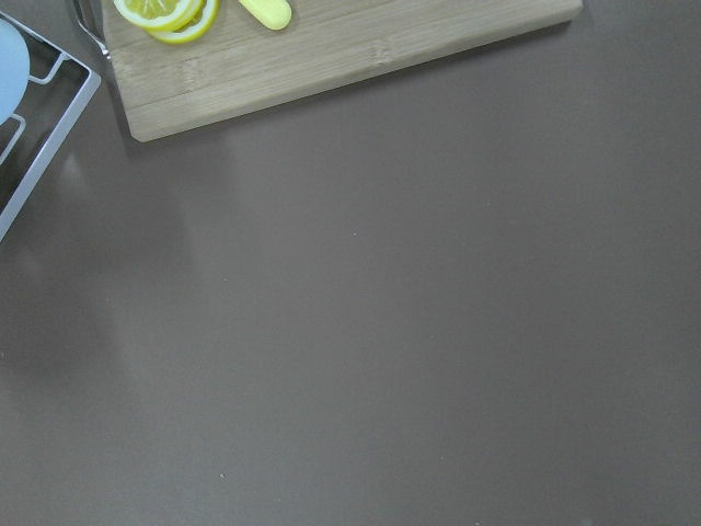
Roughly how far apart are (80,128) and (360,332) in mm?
253

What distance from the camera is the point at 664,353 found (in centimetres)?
36.2

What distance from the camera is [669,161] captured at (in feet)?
1.188

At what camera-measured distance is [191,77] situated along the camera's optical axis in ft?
1.162

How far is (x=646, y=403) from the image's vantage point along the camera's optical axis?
1.188 ft

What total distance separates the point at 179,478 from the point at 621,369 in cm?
32.7

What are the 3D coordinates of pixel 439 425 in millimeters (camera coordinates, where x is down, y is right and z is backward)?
(114, 64, -365)

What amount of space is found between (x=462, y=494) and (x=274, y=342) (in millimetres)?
174

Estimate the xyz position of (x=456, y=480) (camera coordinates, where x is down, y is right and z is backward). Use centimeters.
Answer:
(15.4, 7.5, -36.5)

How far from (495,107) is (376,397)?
225 millimetres

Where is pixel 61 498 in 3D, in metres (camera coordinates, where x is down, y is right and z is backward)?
(0.170, -0.212, -0.371)

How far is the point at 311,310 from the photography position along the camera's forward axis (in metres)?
0.368

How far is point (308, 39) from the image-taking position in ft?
1.157

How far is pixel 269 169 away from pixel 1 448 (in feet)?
0.935

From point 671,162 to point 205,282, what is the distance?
0.345 metres

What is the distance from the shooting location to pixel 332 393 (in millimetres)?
367

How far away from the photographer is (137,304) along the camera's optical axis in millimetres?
371

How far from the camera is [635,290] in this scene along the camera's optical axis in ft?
1.189
